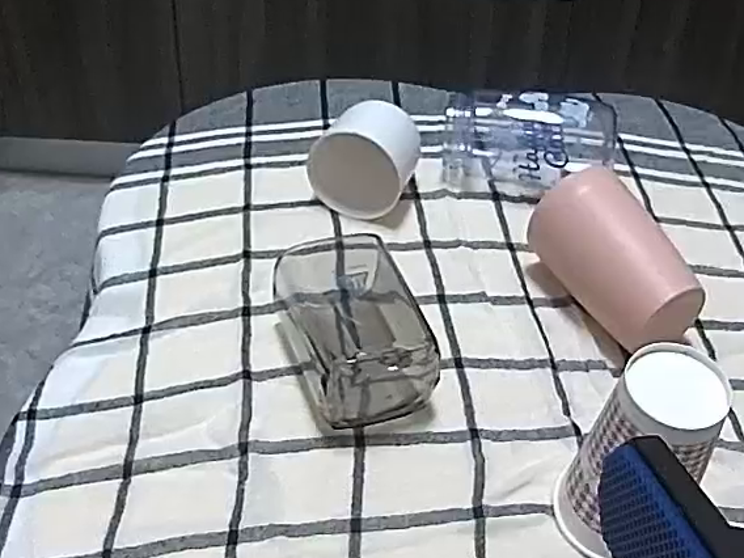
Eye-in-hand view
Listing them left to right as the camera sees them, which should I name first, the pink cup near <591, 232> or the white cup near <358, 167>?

the white cup

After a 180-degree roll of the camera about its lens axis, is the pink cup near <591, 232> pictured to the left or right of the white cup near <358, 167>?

left

